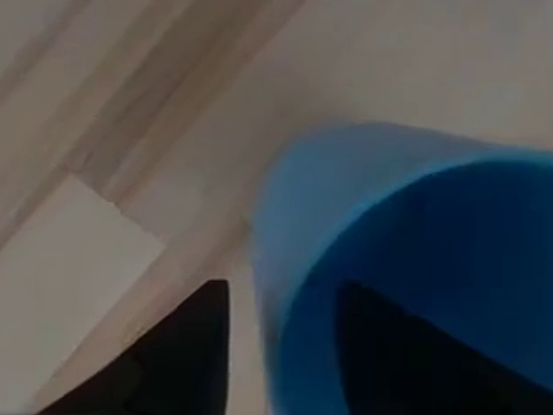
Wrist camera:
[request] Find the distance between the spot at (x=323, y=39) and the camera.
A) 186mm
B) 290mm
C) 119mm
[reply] A
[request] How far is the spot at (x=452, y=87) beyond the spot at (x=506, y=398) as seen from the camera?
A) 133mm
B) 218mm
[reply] A
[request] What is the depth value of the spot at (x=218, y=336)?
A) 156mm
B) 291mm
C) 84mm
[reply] C
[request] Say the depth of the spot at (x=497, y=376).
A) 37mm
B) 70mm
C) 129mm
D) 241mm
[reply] B
